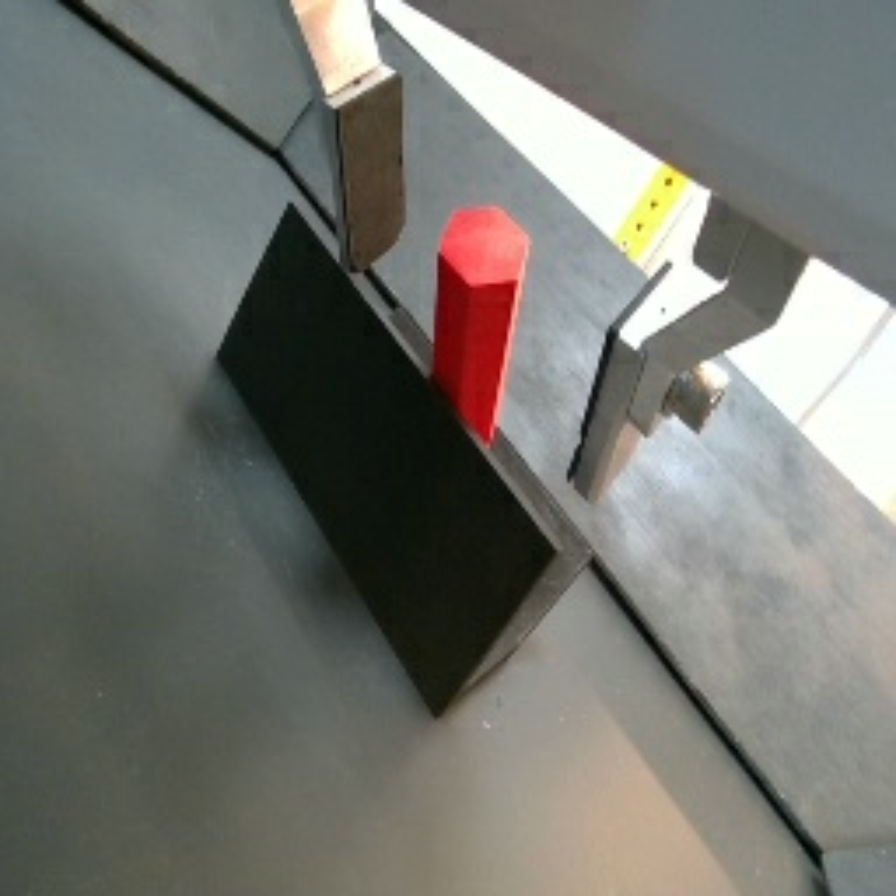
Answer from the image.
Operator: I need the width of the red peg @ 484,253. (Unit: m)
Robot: 0.025 metres
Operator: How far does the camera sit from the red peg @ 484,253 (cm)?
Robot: 17.3 centimetres
